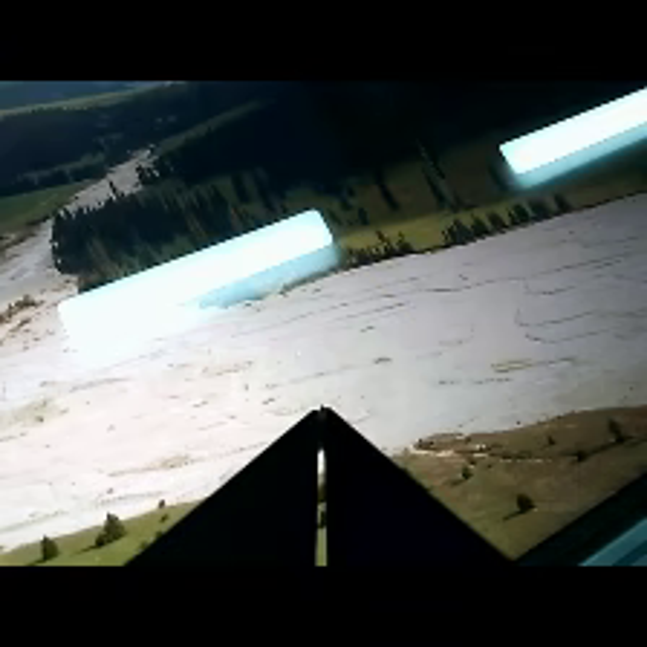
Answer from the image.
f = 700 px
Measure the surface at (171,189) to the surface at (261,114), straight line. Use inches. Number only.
4.3
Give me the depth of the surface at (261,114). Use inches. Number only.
23.8
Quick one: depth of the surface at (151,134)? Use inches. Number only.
22.7
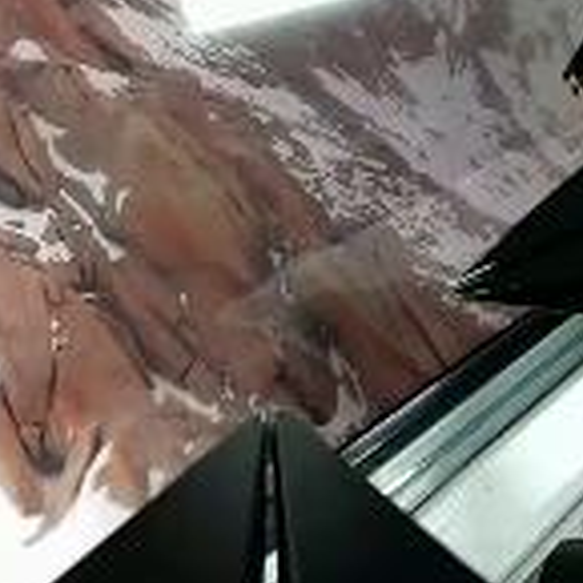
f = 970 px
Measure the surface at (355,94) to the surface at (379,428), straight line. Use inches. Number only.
8.9
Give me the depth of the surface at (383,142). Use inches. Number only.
26.3
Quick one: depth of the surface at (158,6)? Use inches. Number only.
22.0
